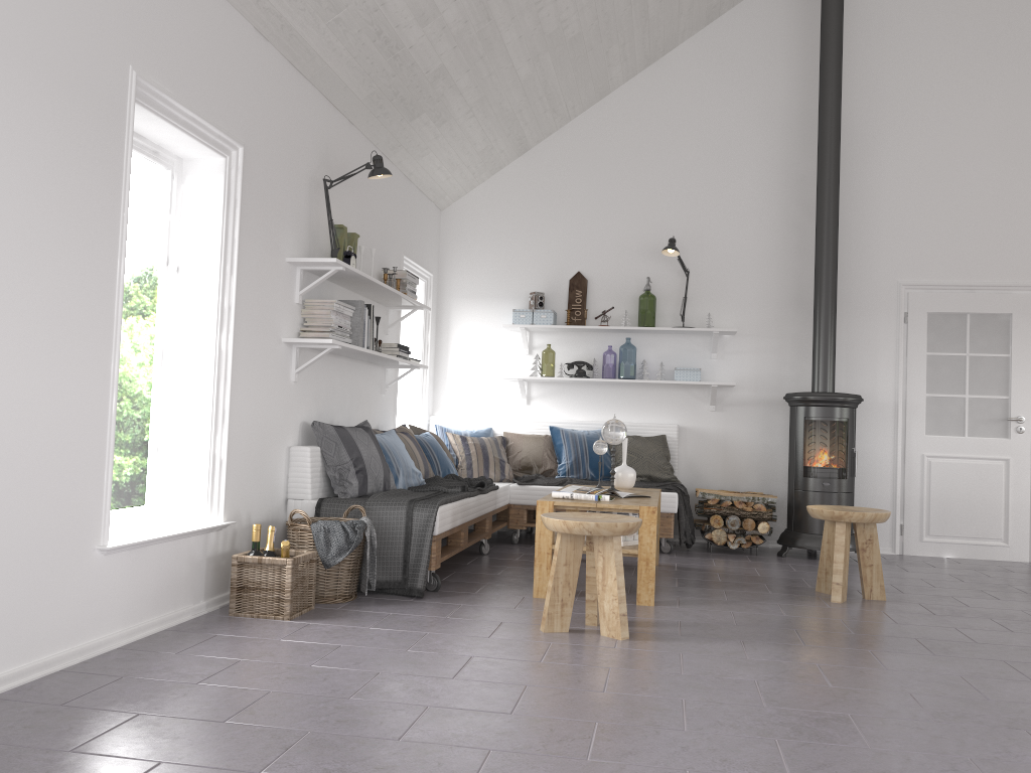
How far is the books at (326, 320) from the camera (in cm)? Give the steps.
Opposite edges: (302, 318), (350, 322)
Actual size ≈ 26.3 cm
Size in pixels = sqrt((350 - 302)^2 + (322 - 318)^2) = 48 px
Focal length ≈ 890 px
Depth = focal length * actual size / size in pixels = 890 * 26.3 / 48 = 487.6 cm
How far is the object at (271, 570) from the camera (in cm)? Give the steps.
Opposite edges: (271, 524), (271, 600)
Actual size ≈ 33.8 cm
Size in pixels = 600 - 524 = 76 px
Depth = focal length * actual size / size in pixels = 890 * 33.8 / 76 = 395.8 cm
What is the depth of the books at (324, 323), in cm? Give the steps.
Opposite edges: (303, 320), (350, 325)
Actual size ≈ 25.9 cm
Size in pixels = sqrt((350 - 303)^2 + (325 - 320)^2) = 47 px
Depth = focal length * actual size / size in pixels = 890 * 25.9 / 47 = 490.4 cm
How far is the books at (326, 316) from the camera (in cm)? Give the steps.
Opposite edges: (302, 311), (350, 320)
Actual size ≈ 26.8 cm
Size in pixels = sqrt((350 - 302)^2 + (320 - 311)^2) = 49 px
Depth = focal length * actual size / size in pixels = 890 * 26.8 / 49 = 486.8 cm
